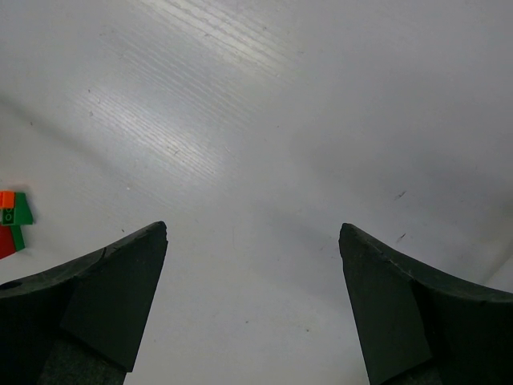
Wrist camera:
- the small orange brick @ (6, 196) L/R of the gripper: Left.
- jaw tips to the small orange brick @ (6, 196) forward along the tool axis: 0.101 m.
